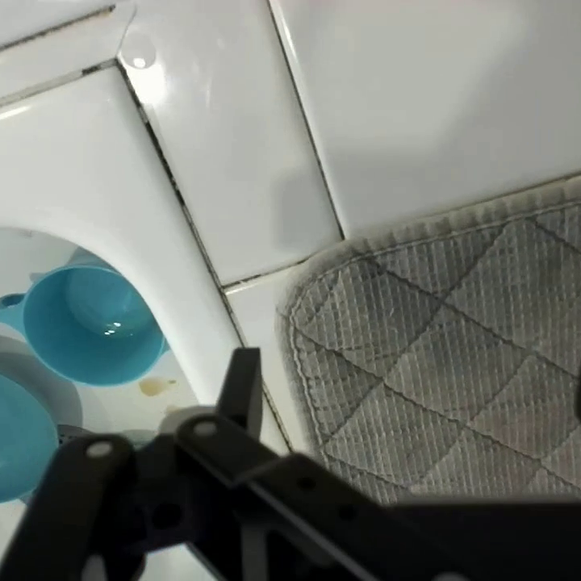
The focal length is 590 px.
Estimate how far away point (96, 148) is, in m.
0.222
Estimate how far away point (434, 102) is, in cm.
22.2
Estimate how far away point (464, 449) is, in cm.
28.1
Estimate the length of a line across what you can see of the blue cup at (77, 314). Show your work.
Physical span ~ 9.8 cm
Edges: (35, 281), (147, 371)
Apparent span = sqrt((147 - 35)**2 + (371 - 281)**2) = 144 px
